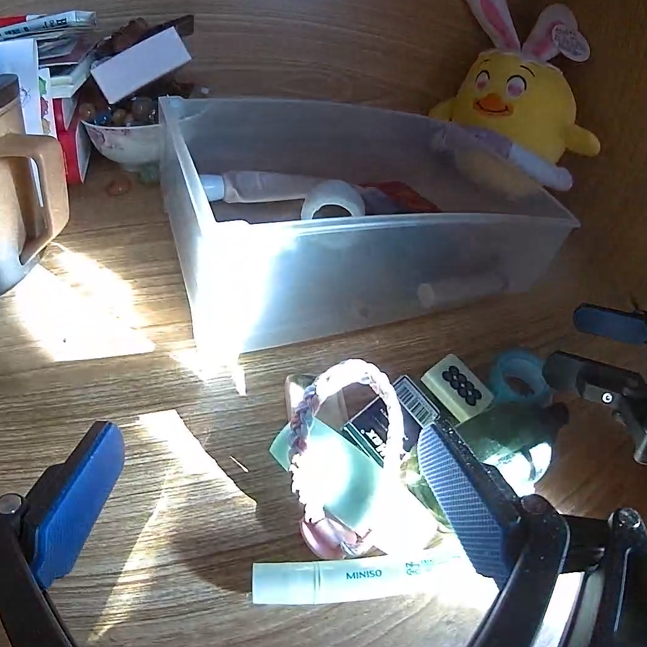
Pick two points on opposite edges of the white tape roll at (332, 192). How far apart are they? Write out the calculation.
Actual size ≈ 3.4 cm
Edges: (305, 200), (361, 197)
Apparent size = √((361 - 305)² + (200 - 197)²) = 56 px
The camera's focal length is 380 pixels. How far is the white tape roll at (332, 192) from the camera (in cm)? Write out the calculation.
Depth = focal length · actual size / apparent size = 380 · 3.4 / 56 = 23.1 cm
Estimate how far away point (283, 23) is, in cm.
28.5
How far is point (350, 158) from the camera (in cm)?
29.0
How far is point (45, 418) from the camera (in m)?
0.142
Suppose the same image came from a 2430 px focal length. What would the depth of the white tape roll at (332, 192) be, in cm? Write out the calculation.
Depth = focal length · actual size / apparent size = 2430 · 3.4 / 56 = 147.5 cm
